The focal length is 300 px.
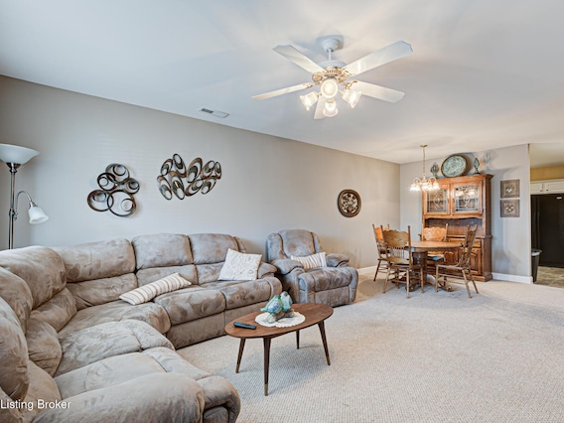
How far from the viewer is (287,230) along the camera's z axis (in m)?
4.72

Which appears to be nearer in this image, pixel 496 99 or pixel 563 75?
pixel 563 75

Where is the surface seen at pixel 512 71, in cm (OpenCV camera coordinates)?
(206, -125, 268)

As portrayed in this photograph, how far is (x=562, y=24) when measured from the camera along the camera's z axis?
204 centimetres

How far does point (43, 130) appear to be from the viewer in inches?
116

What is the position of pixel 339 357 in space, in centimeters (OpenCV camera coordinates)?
(49, 126, 256)

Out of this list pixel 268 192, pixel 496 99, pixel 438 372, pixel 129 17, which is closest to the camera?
pixel 129 17

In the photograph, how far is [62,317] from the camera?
7.01ft

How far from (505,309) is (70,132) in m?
5.56

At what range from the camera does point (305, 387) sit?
6.96ft

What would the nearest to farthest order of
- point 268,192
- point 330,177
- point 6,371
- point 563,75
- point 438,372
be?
1. point 6,371
2. point 438,372
3. point 563,75
4. point 268,192
5. point 330,177

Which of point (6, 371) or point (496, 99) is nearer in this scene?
point (6, 371)

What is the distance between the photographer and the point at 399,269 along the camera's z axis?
4.91 m

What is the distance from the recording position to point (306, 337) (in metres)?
2.98

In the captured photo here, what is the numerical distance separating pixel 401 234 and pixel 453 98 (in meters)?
2.00

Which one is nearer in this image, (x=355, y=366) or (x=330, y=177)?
(x=355, y=366)

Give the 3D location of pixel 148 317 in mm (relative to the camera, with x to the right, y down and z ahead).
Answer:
(-1091, 863, 2409)

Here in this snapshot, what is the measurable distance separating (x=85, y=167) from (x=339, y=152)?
4.24m

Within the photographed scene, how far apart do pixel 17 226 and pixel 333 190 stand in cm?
460

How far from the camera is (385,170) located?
6.84m

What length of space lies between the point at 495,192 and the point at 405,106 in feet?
11.5

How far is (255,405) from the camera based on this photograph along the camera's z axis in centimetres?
193

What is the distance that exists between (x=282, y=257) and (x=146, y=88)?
2.74 meters
